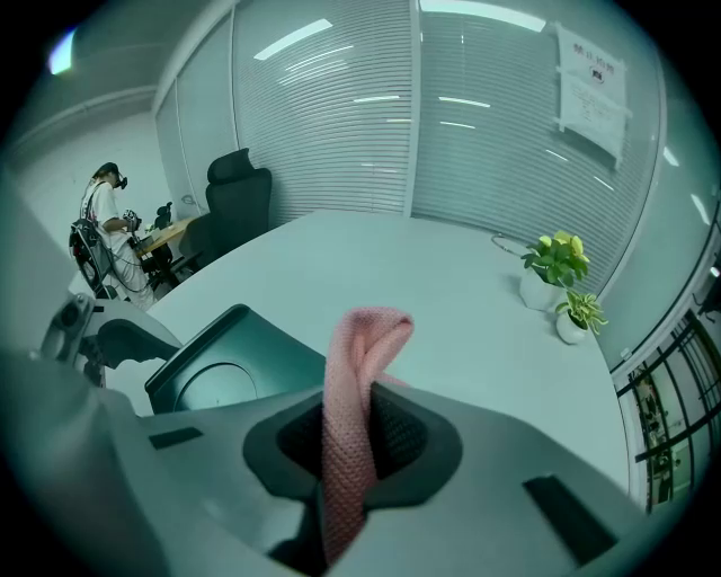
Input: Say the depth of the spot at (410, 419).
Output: Somewhere near 6.2 cm.
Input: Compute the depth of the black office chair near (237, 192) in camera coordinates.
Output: Estimated at 75.4 cm.
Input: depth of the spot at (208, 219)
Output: The camera is 81.3 cm from the spot at (208, 219).
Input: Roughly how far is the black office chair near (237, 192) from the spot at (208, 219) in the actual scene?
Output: 28.4 cm
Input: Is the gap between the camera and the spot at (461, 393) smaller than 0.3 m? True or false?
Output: true
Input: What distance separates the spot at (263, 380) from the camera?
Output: 11.0 cm, roughly.
